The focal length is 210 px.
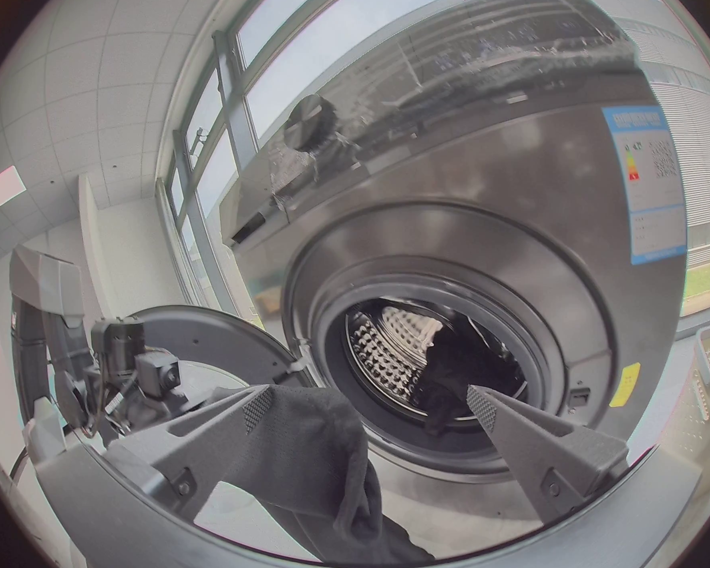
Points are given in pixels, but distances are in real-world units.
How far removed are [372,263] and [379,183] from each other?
3.14 inches

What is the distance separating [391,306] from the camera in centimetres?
58.1

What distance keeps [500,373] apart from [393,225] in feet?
1.307

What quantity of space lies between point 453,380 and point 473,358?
8.4 cm

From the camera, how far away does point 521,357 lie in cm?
14.7

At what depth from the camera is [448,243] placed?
6.25 inches

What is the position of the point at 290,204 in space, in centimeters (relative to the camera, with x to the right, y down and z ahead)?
(-7.4, -9.1, 22.6)

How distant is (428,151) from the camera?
0.131 m

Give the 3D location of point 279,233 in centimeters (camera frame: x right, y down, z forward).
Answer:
(-9.9, -6.5, 26.0)

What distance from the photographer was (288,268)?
0.278m

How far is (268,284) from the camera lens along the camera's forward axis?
32.4 centimetres

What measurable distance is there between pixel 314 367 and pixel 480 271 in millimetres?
308

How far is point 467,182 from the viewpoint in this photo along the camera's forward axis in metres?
0.126

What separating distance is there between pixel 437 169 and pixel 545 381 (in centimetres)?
21.3

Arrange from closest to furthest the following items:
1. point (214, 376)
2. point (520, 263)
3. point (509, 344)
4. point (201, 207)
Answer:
1. point (520, 263)
2. point (509, 344)
3. point (214, 376)
4. point (201, 207)

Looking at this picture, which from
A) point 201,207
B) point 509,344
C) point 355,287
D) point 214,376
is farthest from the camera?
point 201,207

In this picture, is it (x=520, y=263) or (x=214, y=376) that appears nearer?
(x=520, y=263)

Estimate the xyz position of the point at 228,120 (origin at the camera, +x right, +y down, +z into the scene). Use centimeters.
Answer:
(-87.4, -110.7, 105.9)

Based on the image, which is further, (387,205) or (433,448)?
(433,448)

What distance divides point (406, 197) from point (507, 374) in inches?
16.51

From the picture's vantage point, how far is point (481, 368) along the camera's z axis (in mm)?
381

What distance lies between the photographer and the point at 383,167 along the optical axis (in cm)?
15.4

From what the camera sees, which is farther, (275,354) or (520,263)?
(275,354)
